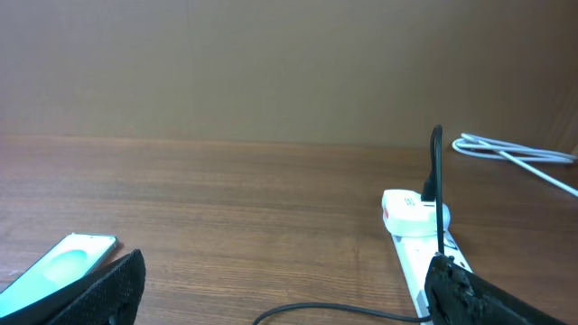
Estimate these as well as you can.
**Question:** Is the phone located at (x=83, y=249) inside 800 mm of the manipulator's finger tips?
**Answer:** yep

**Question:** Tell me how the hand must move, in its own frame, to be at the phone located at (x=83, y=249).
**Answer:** 237 mm left / 163 mm down / 191 mm forward

